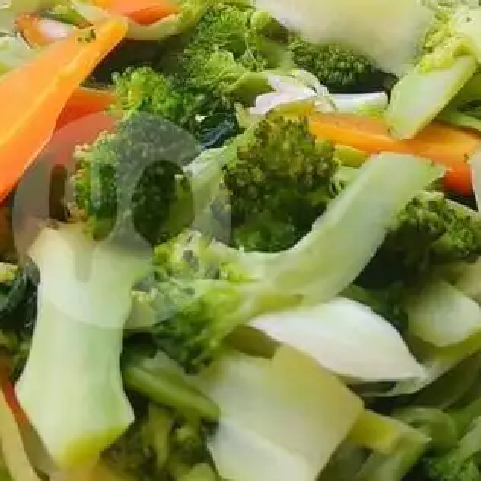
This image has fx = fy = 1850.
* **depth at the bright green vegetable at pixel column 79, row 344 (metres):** 0.358
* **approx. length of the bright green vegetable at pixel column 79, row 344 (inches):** 1.8
